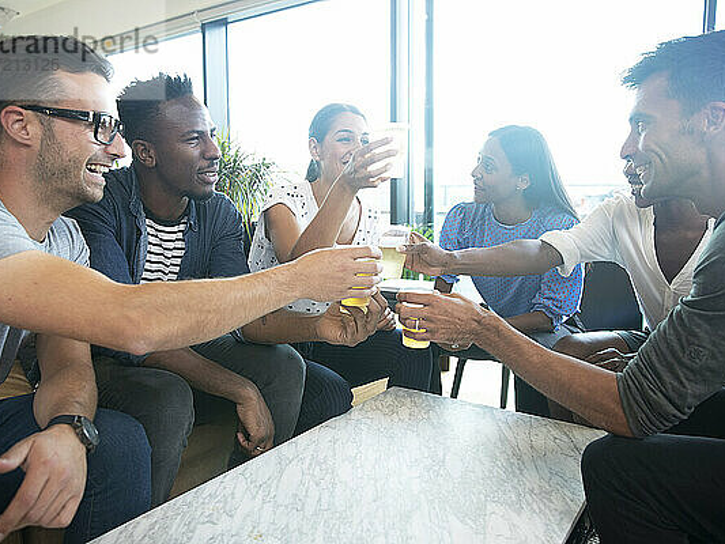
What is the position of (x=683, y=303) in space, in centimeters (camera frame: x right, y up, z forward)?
(57, -6, 100)

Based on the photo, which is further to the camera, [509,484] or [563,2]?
[563,2]

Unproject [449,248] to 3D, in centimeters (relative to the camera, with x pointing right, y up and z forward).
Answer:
(39, 11, 252)

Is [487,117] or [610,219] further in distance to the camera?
[487,117]

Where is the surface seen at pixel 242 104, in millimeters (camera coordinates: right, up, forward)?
(-1110, 1559, 5235)

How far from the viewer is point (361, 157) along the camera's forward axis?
149 centimetres

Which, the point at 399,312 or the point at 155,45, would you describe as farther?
the point at 155,45

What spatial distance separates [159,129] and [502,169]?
133cm

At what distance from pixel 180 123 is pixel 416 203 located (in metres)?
2.61

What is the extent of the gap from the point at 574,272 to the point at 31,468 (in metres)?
1.88

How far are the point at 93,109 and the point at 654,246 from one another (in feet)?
5.10

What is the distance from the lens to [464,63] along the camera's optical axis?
3.92 meters

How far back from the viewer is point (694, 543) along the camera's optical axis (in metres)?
0.95

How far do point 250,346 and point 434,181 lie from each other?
265 centimetres

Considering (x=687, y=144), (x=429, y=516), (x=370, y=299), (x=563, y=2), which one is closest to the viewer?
(x=429, y=516)

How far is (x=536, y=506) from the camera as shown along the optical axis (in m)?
1.01

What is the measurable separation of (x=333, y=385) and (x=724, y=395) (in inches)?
42.0

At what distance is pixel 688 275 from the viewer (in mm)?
1501

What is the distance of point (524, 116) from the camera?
371 cm

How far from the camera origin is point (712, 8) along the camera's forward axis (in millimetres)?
3011

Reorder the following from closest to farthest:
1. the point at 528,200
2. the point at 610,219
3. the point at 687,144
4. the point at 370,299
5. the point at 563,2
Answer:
the point at 687,144 < the point at 370,299 < the point at 610,219 < the point at 528,200 < the point at 563,2

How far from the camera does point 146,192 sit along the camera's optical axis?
5.91 ft

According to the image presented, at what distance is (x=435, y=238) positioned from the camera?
13.9 feet
